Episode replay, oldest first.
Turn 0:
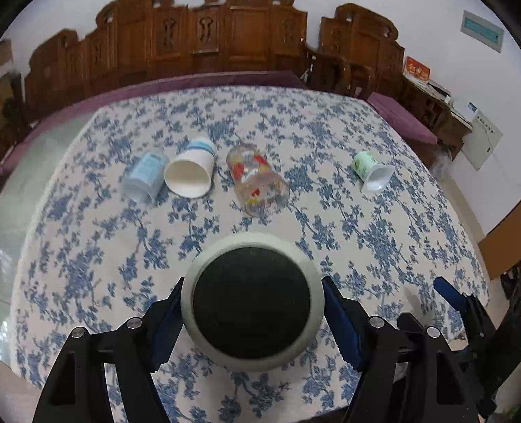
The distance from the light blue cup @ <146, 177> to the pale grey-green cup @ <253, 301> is 25 centimeters.
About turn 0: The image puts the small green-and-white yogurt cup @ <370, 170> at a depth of 32 centimeters.
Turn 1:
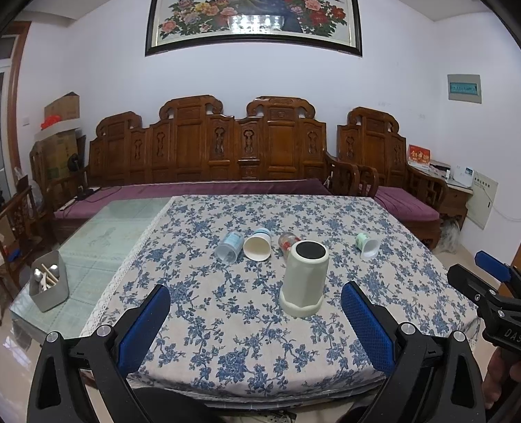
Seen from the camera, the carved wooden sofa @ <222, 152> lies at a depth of 156 centimeters.
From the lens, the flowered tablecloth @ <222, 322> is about 36 centimeters away.
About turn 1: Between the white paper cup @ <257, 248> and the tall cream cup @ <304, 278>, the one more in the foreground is the tall cream cup.
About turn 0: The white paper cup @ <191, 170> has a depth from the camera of 28 centimeters.
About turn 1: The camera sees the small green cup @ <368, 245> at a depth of 54 centimeters.
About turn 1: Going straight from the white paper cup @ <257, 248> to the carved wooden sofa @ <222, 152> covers 119 centimeters.
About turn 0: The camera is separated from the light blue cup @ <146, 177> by 27 centimeters.
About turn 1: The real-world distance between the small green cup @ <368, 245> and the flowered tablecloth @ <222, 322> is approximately 43 centimeters.
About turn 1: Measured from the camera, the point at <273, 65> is 138 centimeters away.
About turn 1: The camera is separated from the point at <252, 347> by 31 centimeters.
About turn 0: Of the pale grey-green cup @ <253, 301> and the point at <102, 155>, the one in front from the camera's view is the pale grey-green cup @ <253, 301>.
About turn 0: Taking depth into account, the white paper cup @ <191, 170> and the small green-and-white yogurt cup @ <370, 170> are 29 centimeters apart.
